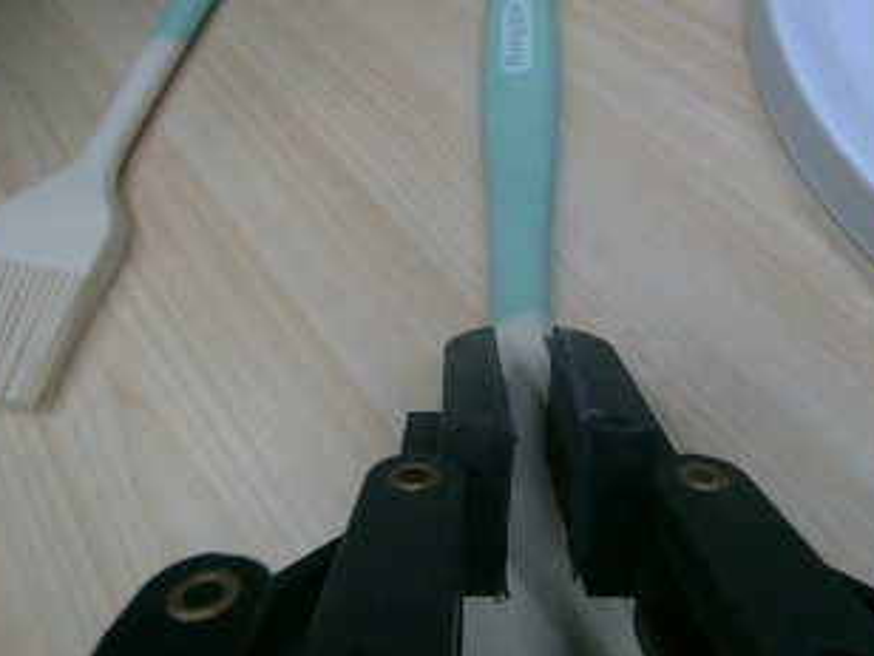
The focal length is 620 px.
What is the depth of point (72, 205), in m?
0.138
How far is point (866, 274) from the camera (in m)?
0.120
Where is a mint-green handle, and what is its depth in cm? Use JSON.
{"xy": [534, 112], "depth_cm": 13.7}
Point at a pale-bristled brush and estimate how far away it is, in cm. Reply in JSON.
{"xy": [38, 268], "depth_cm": 13.1}
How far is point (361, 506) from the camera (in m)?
0.064
